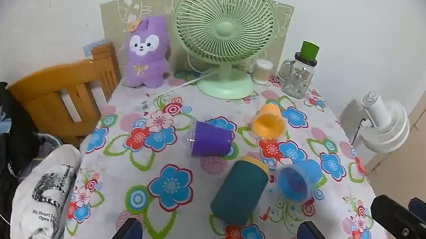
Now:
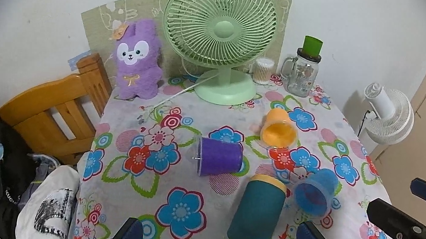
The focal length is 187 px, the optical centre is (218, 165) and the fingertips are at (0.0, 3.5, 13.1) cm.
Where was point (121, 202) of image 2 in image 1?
[118, 173]
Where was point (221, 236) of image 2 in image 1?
[206, 210]
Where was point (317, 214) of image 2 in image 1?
[298, 201]
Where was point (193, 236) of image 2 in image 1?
[179, 207]
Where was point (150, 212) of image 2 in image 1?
[143, 184]
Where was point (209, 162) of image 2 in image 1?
[201, 143]
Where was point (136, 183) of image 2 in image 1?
[134, 158]
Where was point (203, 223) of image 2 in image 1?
[190, 196]
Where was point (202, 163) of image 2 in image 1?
[194, 143]
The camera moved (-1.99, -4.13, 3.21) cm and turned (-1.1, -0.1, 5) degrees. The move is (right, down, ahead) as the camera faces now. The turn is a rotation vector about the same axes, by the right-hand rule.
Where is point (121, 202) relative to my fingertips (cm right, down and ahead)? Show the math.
Match in image 1: (118, 173)
Lens distortion: too large to triangulate
Estimated depth ≈ 31.0 cm
Right of the camera ≈ -18.0 cm
Down from the camera ≈ 6.8 cm
From the fingertips = (right, down, depth) - fingertips = (-18.0, 6.8, 31.0) - (0.0, 3.5, 13.1) = (-18.0, 3.3, 17.9) cm
Would the fingertips close on that exact spot? no
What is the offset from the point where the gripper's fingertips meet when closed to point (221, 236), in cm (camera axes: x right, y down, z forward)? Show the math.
Match in image 1: (206, 210)
Lens distortion: too large to triangulate
Estimated depth ≈ 28.8 cm
Right of the camera ≈ 0.6 cm
Down from the camera ≈ 11.5 cm
From the fingertips = (right, down, depth) - fingertips = (0.6, 11.5, 28.8) - (0.0, 3.5, 13.1) = (0.6, 8.0, 15.7) cm
Would the fingertips close on that exact spot? no
